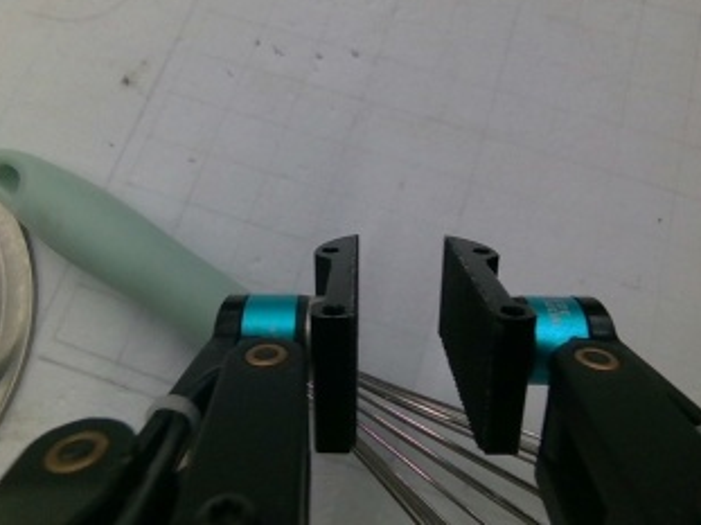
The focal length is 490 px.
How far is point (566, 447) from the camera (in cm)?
6.8
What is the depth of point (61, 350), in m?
0.162
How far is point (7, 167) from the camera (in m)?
0.164
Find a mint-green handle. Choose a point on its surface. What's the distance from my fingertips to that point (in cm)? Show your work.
Where the fingertips would meet: pixel (395, 286), depth ≈ 11.4 cm
Mint-green handle: pixel (77, 217), depth ≈ 15.4 cm
Ahead = object depth − fingertip depth = 15.4 − 11.4 = 4.0 cm
Right of the fingertips ≈ -9.7 cm
Down from the fingertips ≈ -1.9 cm
Total distance = √(ahead² + right² + down²) = √(4.0² + (-9.7)² + (-1.9)²) = 10.7 cm
